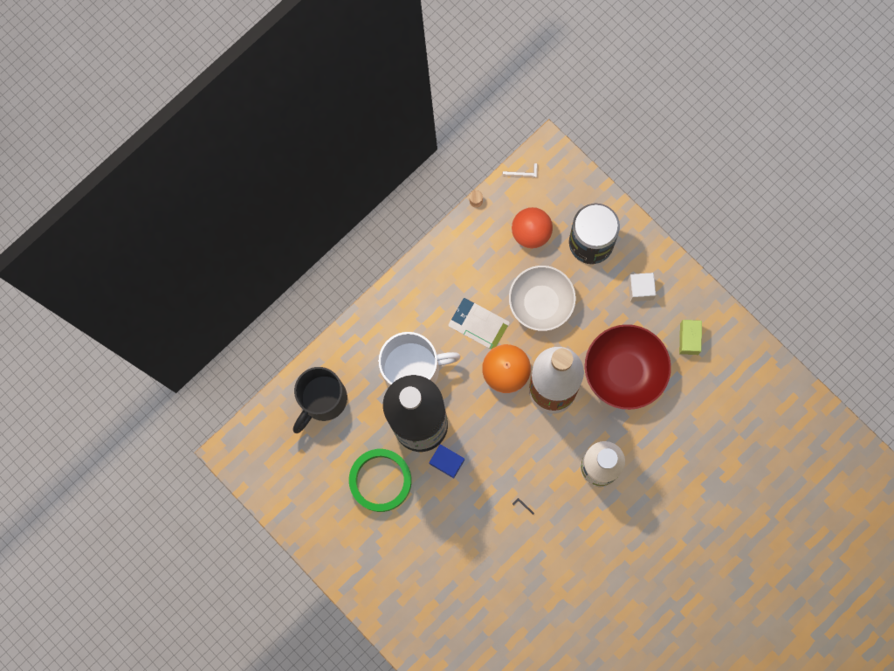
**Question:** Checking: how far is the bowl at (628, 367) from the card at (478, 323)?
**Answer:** About 0.25m

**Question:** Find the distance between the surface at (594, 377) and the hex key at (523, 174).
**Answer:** About 0.36m

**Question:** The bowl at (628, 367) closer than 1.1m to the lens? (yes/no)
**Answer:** No

